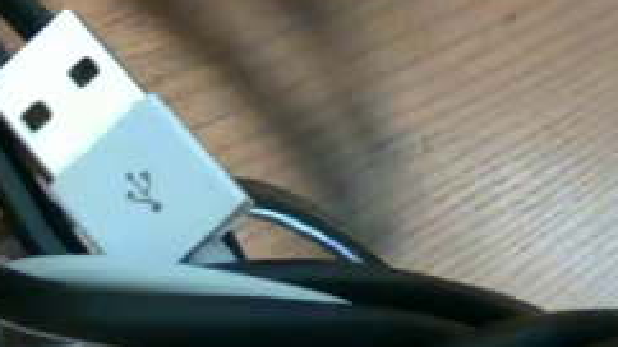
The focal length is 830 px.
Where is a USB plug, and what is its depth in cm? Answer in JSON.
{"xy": [146, 192], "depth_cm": 9.8}
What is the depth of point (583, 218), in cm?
22.8
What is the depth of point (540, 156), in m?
0.21
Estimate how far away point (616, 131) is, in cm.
23.0
